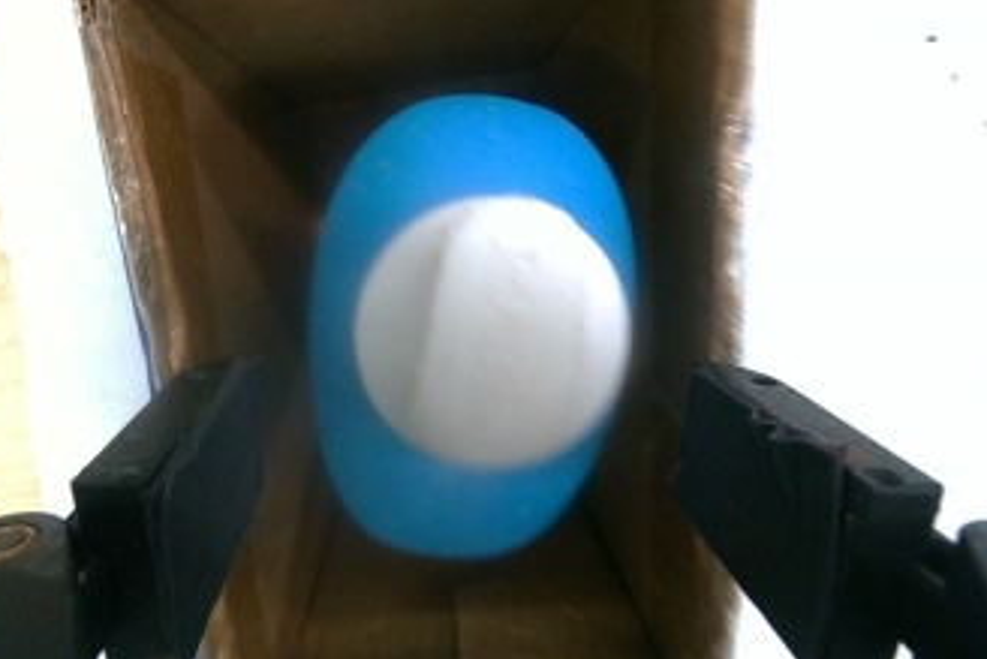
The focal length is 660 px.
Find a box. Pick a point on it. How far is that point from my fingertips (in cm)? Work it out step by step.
Where the fingertips would meet: at (459, 399), depth ≈ 11.4 cm
Box: at (251, 82), depth ≈ 18.3 cm
Forward = object depth - fingertip depth = 18.3 - 11.4 = 6.9 cm
Right of the fingertips ≈ -5.2 cm
Down from the fingertips ≈ -8.4 cm
Straight-line distance = √(forward² + right² + down²) = √(6.9² + (-5.2)² + (-8.4)²) = 12.1 cm
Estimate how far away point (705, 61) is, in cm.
10.4
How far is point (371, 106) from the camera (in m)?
0.250
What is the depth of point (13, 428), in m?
0.310
